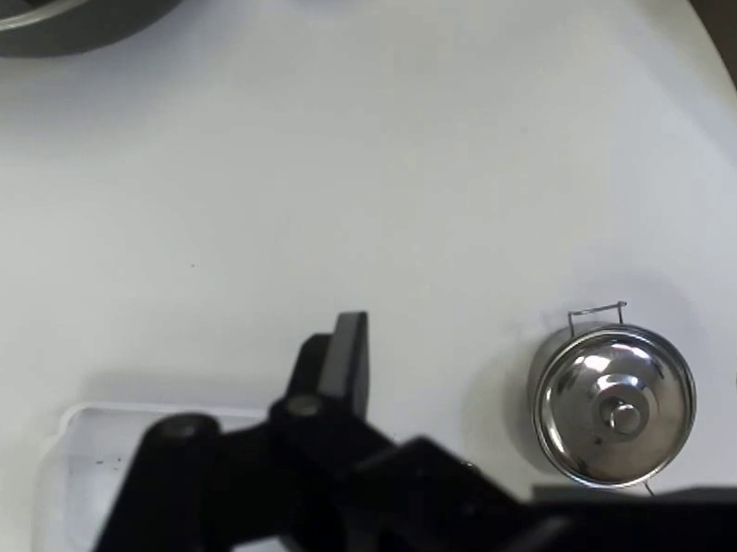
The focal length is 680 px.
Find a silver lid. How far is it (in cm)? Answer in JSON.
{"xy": [615, 391], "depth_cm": 39.9}
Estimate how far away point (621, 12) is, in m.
0.420
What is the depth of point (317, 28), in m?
0.412
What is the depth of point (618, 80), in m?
0.425
